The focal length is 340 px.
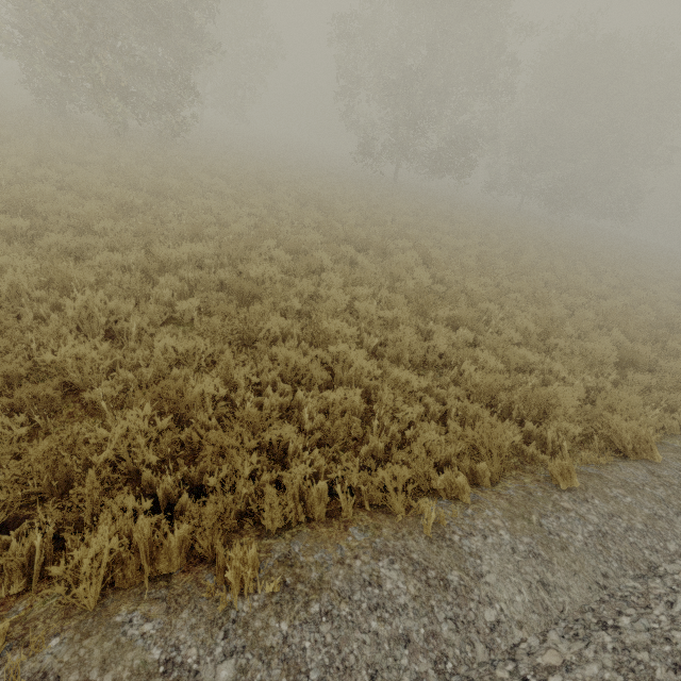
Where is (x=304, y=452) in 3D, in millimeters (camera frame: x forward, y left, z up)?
(3812, 399, -1257)

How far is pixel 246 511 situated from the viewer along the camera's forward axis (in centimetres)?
339

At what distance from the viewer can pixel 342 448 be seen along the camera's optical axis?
435 centimetres

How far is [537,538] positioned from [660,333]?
1002cm

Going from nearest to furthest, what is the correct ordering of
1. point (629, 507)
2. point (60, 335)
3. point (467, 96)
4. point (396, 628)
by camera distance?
1. point (396, 628)
2. point (629, 507)
3. point (60, 335)
4. point (467, 96)

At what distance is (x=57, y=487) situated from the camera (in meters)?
3.10

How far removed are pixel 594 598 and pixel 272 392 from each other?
159 inches

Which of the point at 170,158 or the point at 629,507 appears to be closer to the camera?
the point at 629,507

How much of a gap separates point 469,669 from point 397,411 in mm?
2819

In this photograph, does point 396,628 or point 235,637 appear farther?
point 396,628

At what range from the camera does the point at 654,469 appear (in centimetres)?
468

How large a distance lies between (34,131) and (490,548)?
2139 centimetres

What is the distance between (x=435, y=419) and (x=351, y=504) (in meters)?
2.22

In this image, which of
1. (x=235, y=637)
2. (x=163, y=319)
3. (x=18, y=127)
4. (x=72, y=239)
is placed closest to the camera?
(x=235, y=637)

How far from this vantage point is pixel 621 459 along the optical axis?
197 inches

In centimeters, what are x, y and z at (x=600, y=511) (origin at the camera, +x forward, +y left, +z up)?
(377, -288, -189)

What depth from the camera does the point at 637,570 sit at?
10.6 ft

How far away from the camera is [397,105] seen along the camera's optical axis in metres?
25.5

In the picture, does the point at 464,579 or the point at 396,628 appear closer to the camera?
the point at 396,628

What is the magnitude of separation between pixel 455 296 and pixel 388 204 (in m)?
14.0

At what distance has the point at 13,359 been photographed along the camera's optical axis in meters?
4.02

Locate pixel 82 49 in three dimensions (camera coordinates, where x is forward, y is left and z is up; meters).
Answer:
(14.15, 10.72, 12.09)
